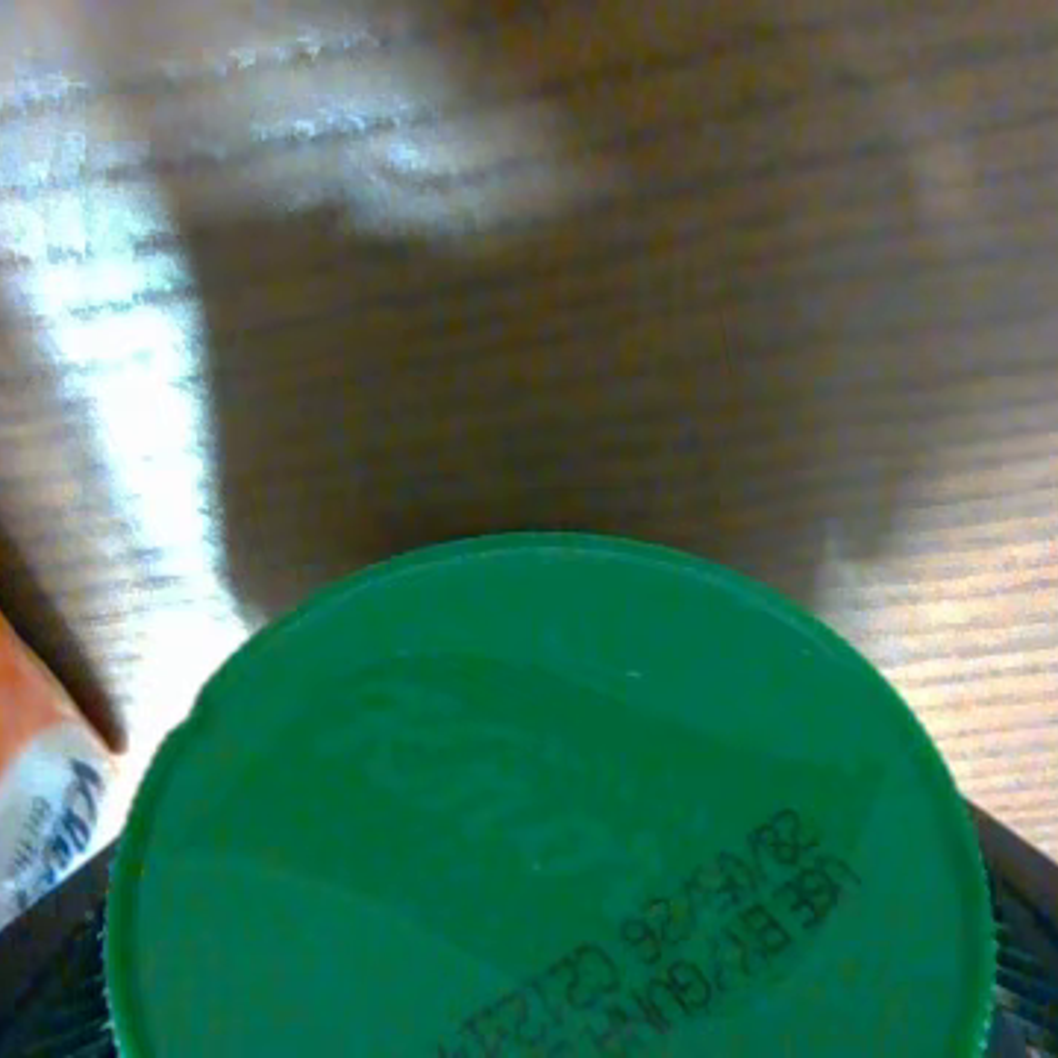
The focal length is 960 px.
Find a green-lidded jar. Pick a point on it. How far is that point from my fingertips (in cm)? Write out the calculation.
Where the fingertips would meet: at (521, 875), depth ≈ 9.5 cm
Green-lidded jar: at (586, 906), depth ≈ 6.3 cm
Ahead = object depth − fingertip depth = 6.3 − 9.5 = -3.2 cm
Right of the fingertips ≈ 0.4 cm
Down from the fingertips ≈ -0.9 cm
Total distance = √(ahead² + right² + down²) = √((-3.2)² + 0.4² + (-0.9)²) = 3.3 cm
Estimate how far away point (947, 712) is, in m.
0.12
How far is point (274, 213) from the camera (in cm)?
7.7
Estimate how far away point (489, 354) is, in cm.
8.6
